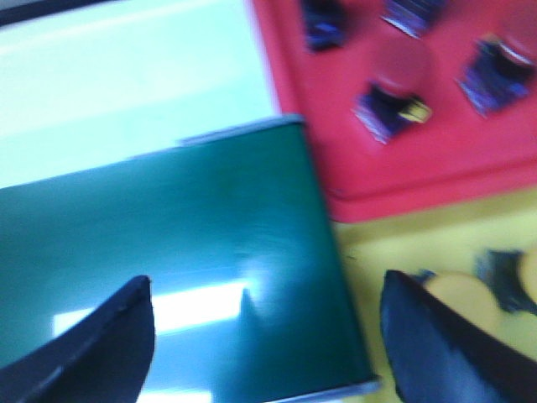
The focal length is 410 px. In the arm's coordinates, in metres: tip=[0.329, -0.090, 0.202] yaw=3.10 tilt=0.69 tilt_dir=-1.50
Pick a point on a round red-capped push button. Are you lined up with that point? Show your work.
Round red-capped push button: pixel (404, 60)
Going straight down, the gripper lands at: (296, 317)
Error right in the picture ~ 0.071 m
Error up in the picture ~ 0.145 m
Picture right, in the arm's axes = (cos(yaw), sin(yaw)) = (cos(3.10), sin(3.10)) = (-0.999, 0.042)
Picture up, in the arm's axes = (-sin(yaw), cos(yaw)) = (-0.042, -0.999)
Move = error right * picture right + error up * picture up = 0.071 * (-0.999, 0.042) + 0.145 * (-0.042, -0.999) = (-0.077, -0.142) m
Target = tip + move = (0.329, -0.090) + (-0.077, -0.142) = (0.252, -0.232) m
Length of the move = sqrt((-0.077)**2 + (-0.142)**2) = 0.162 m
Lined up (within 0.02 m)? 0.162 >= 0.02, so no
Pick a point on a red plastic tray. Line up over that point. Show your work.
Red plastic tray: pixel (463, 155)
Going straight down, the gripper lands at: (296, 317)
Error right in the picture ~ 0.126 m
Error up in the picture ~ 0.115 m
Picture right, in the arm's axes = (cos(yaw), sin(yaw)) = (cos(3.10), sin(3.10)) = (-0.999, 0.042)
Picture up, in the arm's axes = (-sin(yaw), cos(yaw)) = (-0.042, -0.999)
Move = error right * picture right + error up * picture up = 0.126 * (-0.999, 0.042) + 0.115 * (-0.042, -0.999) = (-0.131, -0.110) m
Target = tip + move = (0.329, -0.090) + (-0.131, -0.110) = (0.198, -0.200) m
Length of the move = sqrt((-0.131)**2 + (-0.110)**2) = 0.171 m
Lined up before moving (within 0.02 m)? 0.171 >= 0.02, so no
